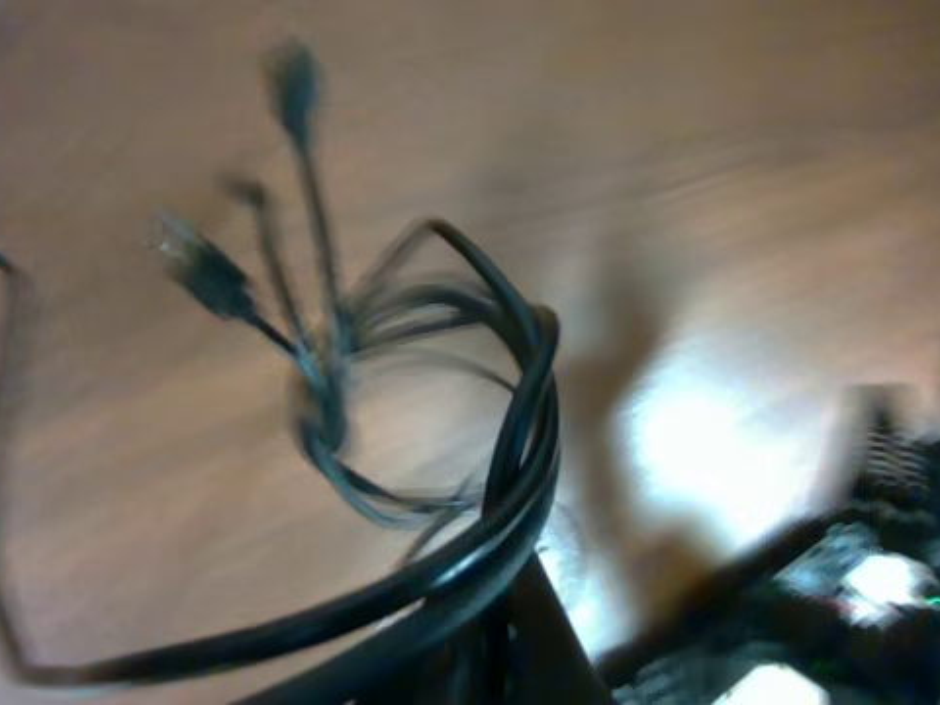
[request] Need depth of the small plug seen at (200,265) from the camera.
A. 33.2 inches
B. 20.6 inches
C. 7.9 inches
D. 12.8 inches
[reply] D
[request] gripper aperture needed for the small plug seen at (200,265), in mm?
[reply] 26 millimeters
